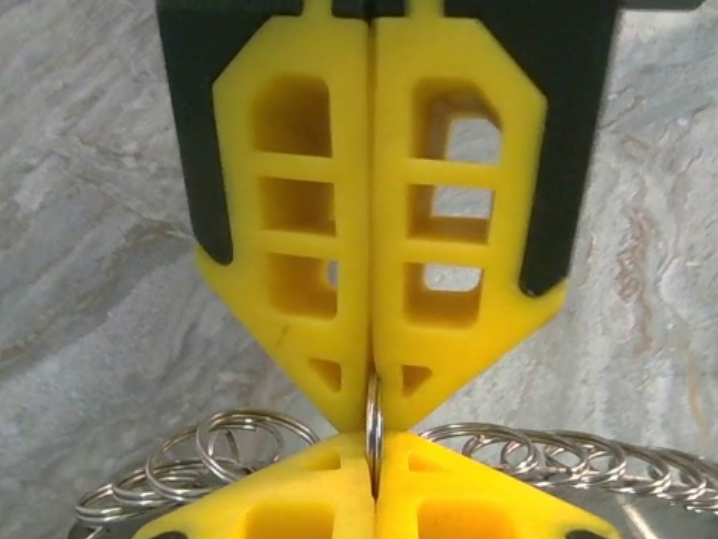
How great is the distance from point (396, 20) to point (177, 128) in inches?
1.22

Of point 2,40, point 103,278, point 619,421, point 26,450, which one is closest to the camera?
point 619,421

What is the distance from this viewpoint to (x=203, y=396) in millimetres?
289

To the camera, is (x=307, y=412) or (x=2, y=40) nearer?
(x=307, y=412)

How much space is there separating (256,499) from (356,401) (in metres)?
0.023

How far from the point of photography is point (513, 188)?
0.233ft

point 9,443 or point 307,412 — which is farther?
point 9,443

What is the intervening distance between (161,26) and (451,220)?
44mm

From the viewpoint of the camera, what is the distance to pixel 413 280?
8.4 centimetres

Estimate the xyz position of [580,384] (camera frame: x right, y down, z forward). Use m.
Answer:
(0.090, 0.047, 0.246)

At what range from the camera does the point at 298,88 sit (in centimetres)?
7.4

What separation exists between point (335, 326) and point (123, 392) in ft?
0.822

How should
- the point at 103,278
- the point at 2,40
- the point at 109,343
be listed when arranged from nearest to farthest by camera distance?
the point at 109,343 → the point at 103,278 → the point at 2,40

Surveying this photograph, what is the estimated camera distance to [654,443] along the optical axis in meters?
0.226

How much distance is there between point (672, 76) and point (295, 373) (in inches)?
13.00

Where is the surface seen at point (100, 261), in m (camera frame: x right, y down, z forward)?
(-0.155, -0.005, 0.361)

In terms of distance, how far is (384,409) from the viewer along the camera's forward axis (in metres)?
0.090

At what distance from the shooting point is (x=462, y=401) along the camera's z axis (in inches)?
10.04

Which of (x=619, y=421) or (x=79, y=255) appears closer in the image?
(x=619, y=421)

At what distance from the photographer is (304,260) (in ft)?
0.297

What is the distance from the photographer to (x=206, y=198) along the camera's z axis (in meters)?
0.080

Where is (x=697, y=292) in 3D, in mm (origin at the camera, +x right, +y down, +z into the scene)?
(145, 10, 256)
